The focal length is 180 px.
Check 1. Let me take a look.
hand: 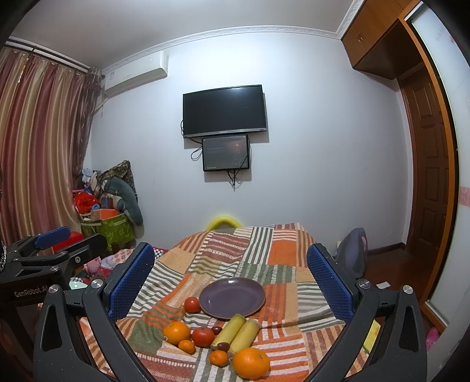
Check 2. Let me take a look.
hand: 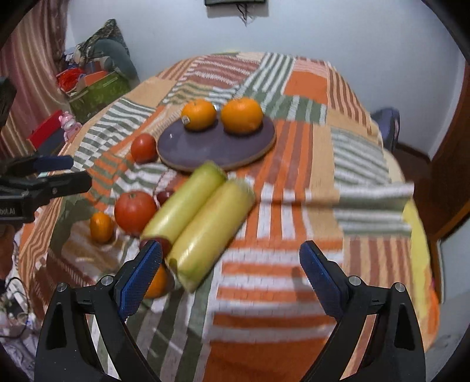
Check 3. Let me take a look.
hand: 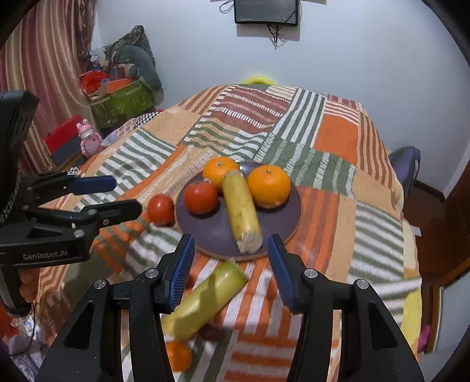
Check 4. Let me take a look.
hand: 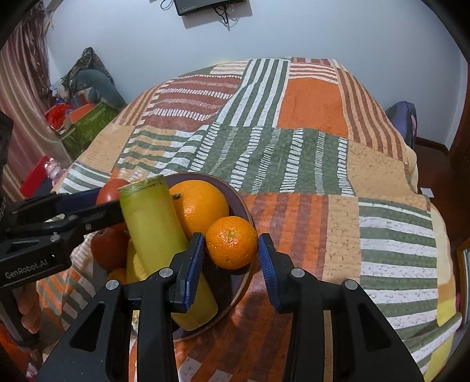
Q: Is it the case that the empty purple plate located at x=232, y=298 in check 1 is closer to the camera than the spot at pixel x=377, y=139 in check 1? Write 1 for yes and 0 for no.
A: 1
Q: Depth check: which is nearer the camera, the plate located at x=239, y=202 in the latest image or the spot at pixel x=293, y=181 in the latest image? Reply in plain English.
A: The nearer one is the plate located at x=239, y=202 in the latest image.
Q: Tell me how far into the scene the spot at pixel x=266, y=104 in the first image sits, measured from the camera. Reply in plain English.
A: Roughly 1.44 meters.
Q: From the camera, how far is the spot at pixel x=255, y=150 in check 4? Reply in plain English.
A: Its depth is about 0.23 meters.
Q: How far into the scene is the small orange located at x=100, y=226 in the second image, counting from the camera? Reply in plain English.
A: Roughly 0.16 meters.
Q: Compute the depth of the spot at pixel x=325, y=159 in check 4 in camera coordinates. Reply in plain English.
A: Somewhere near 0.22 meters.
